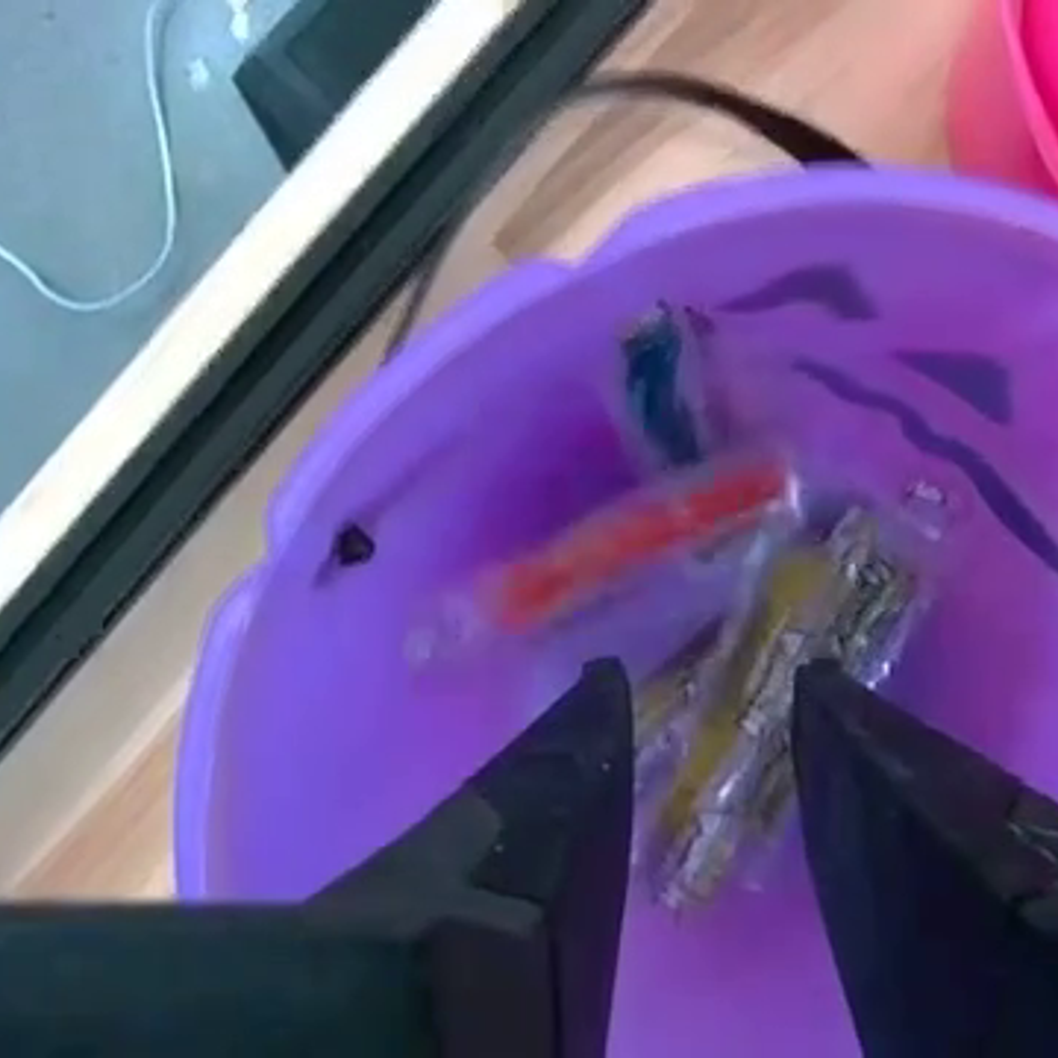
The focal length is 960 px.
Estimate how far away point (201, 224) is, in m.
1.05
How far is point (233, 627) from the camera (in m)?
0.13
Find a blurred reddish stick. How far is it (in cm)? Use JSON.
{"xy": [615, 553], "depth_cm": 23.3}
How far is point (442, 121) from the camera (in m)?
0.23
